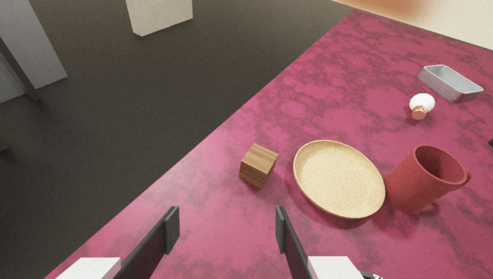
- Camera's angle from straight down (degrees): 43°
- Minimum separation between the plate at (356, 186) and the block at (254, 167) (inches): 1.2 inches
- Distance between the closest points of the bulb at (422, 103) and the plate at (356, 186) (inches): 8.2 inches
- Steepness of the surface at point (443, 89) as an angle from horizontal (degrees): 90°
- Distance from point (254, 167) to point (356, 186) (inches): 7.2 inches
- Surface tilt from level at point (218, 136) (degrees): 0°
